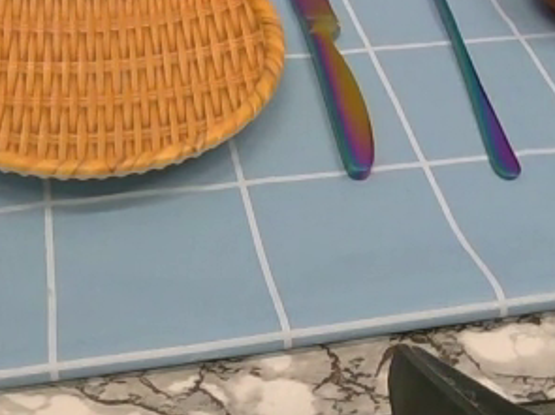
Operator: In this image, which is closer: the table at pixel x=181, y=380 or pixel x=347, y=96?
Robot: The table at pixel x=181, y=380.
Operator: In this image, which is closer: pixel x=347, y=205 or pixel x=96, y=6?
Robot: Pixel x=347, y=205.
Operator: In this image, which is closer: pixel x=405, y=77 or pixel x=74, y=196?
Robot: Pixel x=74, y=196.
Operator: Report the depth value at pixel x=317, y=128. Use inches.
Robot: About 13.5 inches.
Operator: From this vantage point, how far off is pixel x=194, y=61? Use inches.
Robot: About 13.8 inches.
